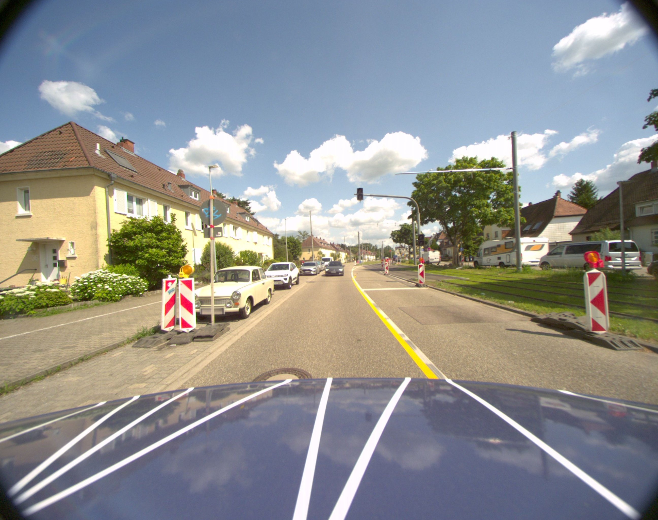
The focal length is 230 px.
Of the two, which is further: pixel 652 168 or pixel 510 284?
pixel 652 168

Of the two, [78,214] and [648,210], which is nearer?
[78,214]

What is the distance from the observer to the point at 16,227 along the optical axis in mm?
11709

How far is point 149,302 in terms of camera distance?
9827 mm

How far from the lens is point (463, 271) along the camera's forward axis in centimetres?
2266

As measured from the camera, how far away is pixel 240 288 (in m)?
6.73

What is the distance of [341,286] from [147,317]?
991cm

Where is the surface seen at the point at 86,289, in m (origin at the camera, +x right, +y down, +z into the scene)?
(-9.48, 1.03, 8.98)

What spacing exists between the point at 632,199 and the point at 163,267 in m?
42.7

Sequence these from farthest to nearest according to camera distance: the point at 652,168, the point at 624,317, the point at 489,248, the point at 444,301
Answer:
the point at 652,168 → the point at 489,248 → the point at 444,301 → the point at 624,317

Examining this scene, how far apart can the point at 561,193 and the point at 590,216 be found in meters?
10.1

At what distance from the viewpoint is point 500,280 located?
14750 mm

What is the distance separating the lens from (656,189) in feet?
74.5

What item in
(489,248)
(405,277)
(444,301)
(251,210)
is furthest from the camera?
(251,210)

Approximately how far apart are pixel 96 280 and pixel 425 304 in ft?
43.2

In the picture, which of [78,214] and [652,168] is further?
[652,168]

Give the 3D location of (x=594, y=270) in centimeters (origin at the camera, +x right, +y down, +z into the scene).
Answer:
(1384, 41, 1209)

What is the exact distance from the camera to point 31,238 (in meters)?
11.6

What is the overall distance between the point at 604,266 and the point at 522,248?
153 inches

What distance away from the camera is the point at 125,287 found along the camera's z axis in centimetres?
987

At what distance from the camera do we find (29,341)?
5.03 m

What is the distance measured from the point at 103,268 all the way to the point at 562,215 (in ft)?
164

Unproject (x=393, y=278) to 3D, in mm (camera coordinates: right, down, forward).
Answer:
(5341, 1326, 19684)
